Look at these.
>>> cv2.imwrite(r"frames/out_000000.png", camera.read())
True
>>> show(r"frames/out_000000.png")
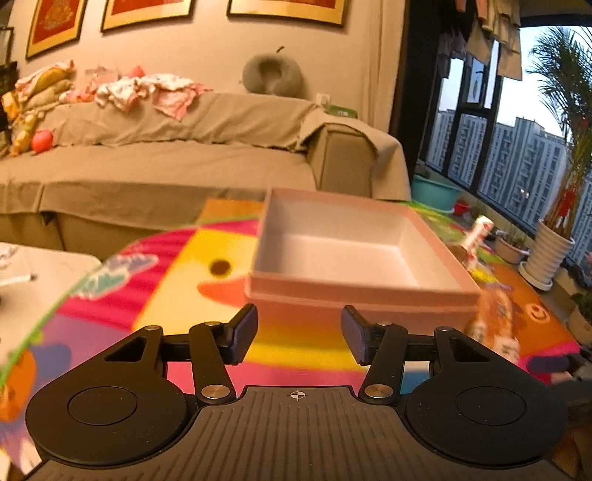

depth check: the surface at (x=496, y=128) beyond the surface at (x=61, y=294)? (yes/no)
Yes

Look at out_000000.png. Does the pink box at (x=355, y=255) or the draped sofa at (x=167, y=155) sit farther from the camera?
The draped sofa

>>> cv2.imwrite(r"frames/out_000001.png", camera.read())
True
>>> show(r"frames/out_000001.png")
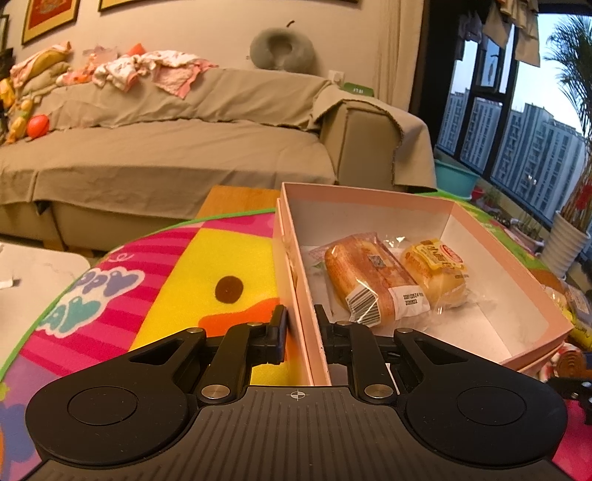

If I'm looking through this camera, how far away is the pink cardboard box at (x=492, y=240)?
20.1 centimeters

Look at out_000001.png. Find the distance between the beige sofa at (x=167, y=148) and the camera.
80.2 centimeters

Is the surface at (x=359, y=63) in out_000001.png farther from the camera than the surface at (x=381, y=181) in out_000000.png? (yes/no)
Yes

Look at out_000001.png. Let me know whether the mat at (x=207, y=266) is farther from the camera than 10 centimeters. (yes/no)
Yes

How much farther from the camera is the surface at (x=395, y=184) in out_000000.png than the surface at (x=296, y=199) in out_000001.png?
60.5 centimeters

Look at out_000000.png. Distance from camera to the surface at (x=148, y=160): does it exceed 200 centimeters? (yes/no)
No

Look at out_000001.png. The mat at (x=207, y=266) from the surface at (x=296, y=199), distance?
9.5 centimeters

